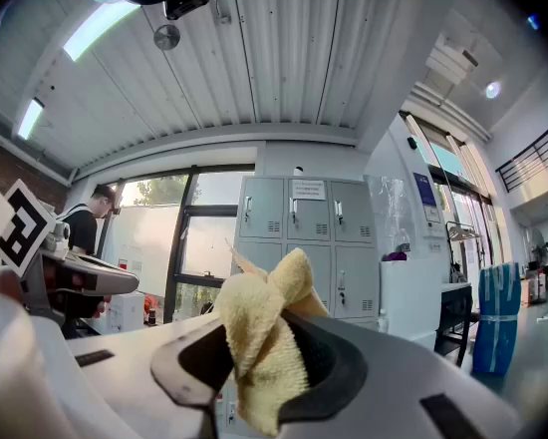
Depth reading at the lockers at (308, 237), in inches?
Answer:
34.5
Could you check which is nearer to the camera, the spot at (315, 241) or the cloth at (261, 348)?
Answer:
cloth at (261, 348)
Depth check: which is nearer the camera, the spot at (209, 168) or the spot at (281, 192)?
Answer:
spot at (281, 192)
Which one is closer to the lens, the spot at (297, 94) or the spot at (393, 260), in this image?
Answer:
spot at (393, 260)
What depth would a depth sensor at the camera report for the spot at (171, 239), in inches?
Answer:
63.3
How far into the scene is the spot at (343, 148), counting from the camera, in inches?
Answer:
68.0
